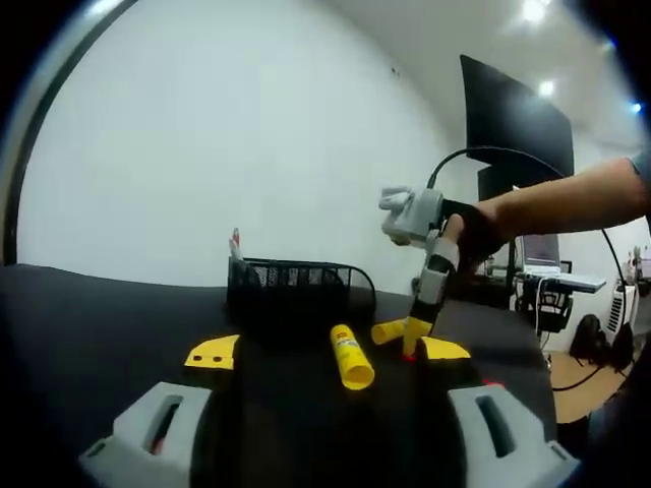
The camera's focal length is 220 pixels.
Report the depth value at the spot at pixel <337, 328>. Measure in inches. The depth is 10.4 inches.
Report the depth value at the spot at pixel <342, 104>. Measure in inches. The depth is 33.7 inches.
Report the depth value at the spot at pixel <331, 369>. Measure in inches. The depth is 7.9 inches.
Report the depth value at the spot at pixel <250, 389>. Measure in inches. The depth is 5.6 inches.
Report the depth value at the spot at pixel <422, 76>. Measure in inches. The depth is 55.5 inches.
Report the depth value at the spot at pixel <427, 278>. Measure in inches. The depth is 7.8 inches.
